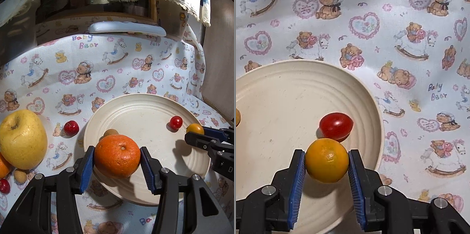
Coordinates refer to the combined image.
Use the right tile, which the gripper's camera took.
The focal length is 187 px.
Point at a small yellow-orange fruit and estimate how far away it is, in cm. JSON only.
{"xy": [326, 160], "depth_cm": 10.6}
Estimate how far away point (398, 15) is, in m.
0.184
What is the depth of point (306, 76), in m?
0.209
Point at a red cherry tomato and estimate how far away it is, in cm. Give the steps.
Position in the image: (336, 126)
Edge pixels: (319, 123), (351, 129)
Size in pixels = √((351 - 319)² + (129 - 123)²) = 33 px
Physical size ≈ 2.8 cm
Depth = focal length · physical size / size in pixels = 187 · 2.8 / 33 = 15.9 cm
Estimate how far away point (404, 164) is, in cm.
15.0
